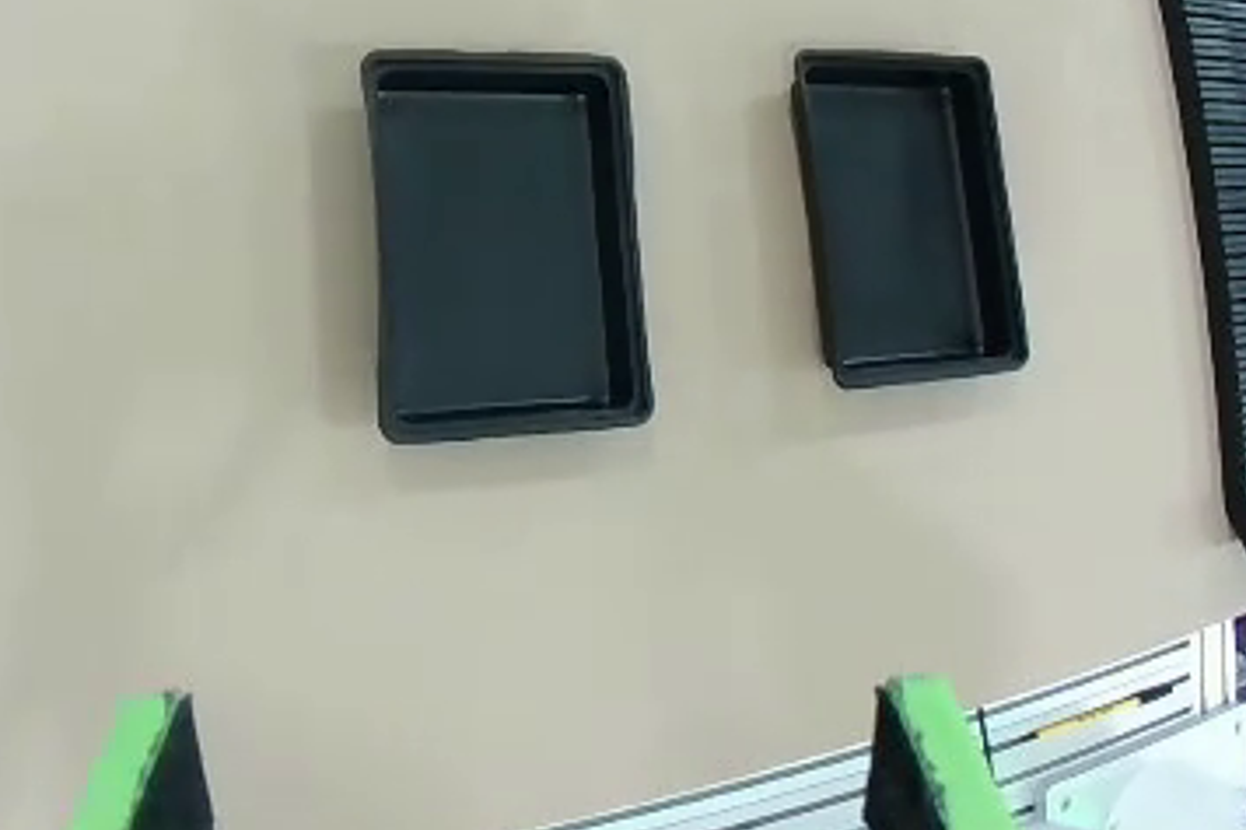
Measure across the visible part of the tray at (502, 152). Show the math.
Physical size: about 13.0 cm
Edges: (379, 249), (634, 238)
Apparent size = sqrt((634 - 379)^2 + (249 - 238)^2) = 255 px
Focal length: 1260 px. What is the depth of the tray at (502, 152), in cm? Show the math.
Distance from the camera = focal length * physical size / apparent size = 1260 * 13.0 / 255 = 64.2 cm
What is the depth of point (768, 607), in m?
0.676
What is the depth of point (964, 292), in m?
0.732
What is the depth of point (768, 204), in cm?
69.5
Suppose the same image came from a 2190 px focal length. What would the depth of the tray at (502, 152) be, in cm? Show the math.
Distance from the camera = focal length * physical size / apparent size = 2190 * 13.0 / 255 = 111.6 cm
